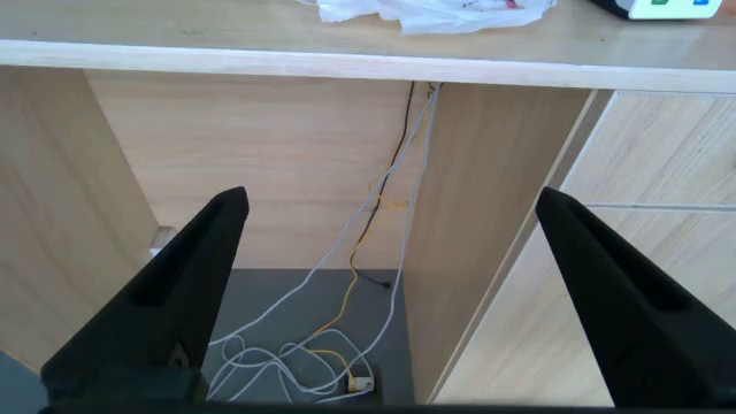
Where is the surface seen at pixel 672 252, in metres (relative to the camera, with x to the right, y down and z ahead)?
(0.366, 0.044, 0.455)

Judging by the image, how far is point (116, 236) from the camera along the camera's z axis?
3.030 ft

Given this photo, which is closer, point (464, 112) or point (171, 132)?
point (464, 112)

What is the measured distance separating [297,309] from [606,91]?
1069mm

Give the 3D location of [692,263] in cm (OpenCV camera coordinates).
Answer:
(40.9, 6.1, 47.7)

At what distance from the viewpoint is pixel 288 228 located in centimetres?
114.4

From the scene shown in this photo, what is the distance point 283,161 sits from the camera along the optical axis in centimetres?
96.8

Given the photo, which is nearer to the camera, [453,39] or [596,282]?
[596,282]

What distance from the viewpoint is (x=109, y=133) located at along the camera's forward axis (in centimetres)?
88.1

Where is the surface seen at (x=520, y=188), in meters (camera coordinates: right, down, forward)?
(0.176, -0.031, 0.438)

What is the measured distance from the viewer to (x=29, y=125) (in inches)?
26.50

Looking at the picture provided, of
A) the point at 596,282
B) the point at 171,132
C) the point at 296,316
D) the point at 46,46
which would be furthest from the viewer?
the point at 296,316

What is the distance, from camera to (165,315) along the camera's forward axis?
0.08 m

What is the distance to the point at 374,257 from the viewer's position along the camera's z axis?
124.7 centimetres

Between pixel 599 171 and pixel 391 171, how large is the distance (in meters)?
0.65

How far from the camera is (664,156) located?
0.34 meters

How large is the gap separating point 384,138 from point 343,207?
0.26 m

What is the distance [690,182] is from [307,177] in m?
0.80

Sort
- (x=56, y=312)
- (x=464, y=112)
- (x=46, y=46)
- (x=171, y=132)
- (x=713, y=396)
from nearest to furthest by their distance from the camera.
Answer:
1. (x=713, y=396)
2. (x=46, y=46)
3. (x=464, y=112)
4. (x=56, y=312)
5. (x=171, y=132)

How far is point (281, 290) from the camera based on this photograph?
4.070ft

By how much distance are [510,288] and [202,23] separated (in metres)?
0.45

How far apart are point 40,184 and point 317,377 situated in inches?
31.19

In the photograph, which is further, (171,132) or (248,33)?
(171,132)
